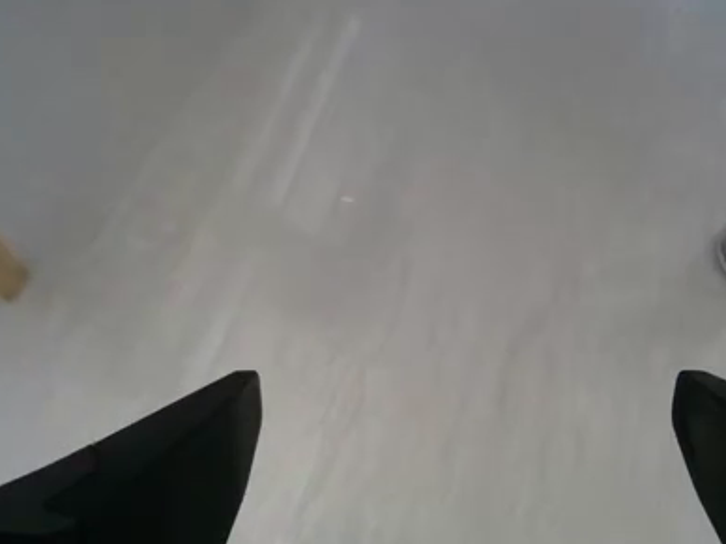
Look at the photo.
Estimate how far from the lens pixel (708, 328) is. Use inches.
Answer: 13.3 inches.
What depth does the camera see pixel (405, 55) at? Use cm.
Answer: 42.5 centimeters.
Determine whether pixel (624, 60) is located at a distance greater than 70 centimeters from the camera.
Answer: No.
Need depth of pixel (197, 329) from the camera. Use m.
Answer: 0.320 meters.
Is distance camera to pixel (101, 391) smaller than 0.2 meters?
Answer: No.
